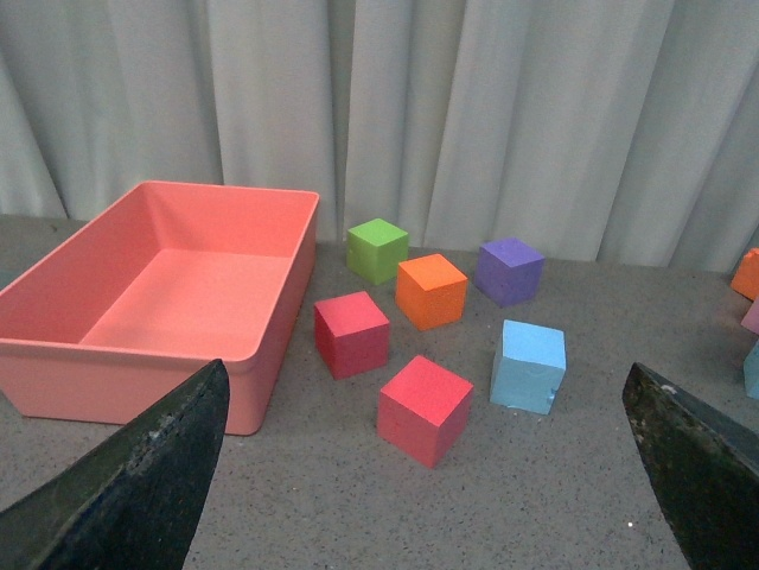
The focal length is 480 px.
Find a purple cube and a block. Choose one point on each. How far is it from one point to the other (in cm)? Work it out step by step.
Purple cube: pixel (510, 267), depth ~ 58.1 cm
Block: pixel (425, 403), depth ~ 39.3 cm
Difference across the image ~ 17.3 cm
Depth difference = 58.1 - 39.3 = 18.8 cm
Straight-line distance = sqrt(difference across the image**2 + depth difference**2) = sqrt(17.3**2 + 18.8**2) = 25.5 cm
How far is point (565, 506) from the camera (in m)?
0.381
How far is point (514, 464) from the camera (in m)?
0.412
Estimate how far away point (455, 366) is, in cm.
51.3
